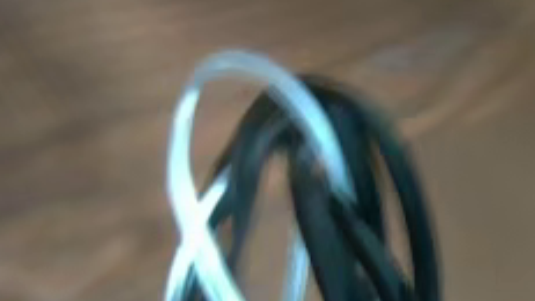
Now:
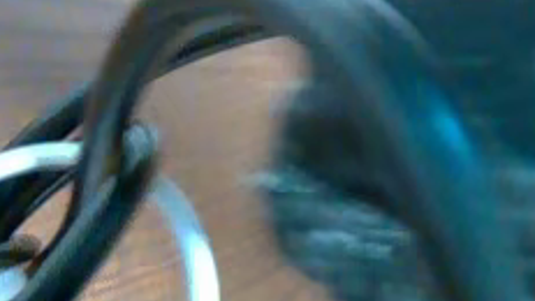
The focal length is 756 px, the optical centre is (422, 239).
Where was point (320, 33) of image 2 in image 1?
moved
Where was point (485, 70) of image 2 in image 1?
moved
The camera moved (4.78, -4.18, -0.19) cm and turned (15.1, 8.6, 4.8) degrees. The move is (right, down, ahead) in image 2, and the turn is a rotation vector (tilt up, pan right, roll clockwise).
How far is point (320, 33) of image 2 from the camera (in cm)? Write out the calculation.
In image 1: it moved, so can't triangulate
Estimated depth ~ 4.5 cm
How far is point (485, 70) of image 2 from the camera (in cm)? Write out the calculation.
In image 1: it moved, so can't triangulate
Estimated depth ~ 4.6 cm
